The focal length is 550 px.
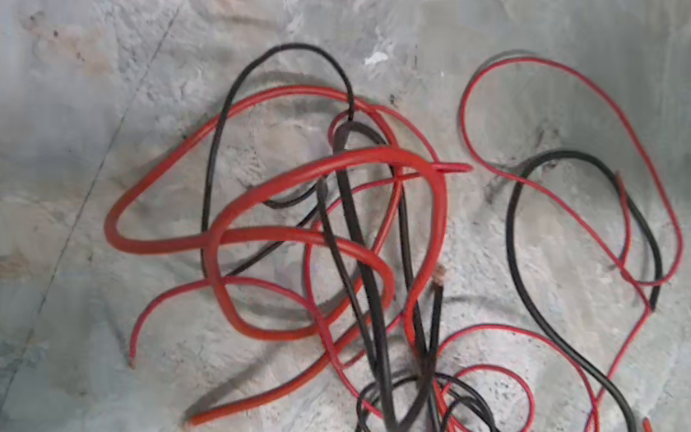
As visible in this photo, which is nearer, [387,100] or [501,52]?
[387,100]

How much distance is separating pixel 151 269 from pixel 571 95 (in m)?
0.204

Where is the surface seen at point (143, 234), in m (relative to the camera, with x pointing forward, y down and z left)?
(0.166, 0.005, 0.062)

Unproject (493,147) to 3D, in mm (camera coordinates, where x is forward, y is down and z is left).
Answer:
(237, -28, -62)

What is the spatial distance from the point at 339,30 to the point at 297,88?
0.040 metres

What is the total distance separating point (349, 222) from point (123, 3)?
100 mm

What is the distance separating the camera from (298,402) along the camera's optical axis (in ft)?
0.607

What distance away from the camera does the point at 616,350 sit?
25.9 centimetres

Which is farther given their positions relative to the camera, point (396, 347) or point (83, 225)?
point (396, 347)

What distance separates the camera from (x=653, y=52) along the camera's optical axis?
30.0cm

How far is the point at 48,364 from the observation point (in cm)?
15.1

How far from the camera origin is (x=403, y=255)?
8.14 inches

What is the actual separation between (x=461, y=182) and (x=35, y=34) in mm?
160

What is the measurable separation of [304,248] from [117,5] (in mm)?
96

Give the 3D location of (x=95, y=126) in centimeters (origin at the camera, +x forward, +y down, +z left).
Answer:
(16.2, -2.6, 7.6)

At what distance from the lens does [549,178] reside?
252 millimetres

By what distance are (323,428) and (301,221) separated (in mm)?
63

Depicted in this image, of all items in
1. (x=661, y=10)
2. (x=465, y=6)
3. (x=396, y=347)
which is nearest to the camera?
(x=396, y=347)

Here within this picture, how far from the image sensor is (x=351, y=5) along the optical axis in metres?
0.211

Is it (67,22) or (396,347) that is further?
(396,347)

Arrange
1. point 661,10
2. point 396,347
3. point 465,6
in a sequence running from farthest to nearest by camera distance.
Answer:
point 661,10
point 465,6
point 396,347

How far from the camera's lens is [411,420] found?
0.651ft

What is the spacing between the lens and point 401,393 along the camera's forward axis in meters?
0.204
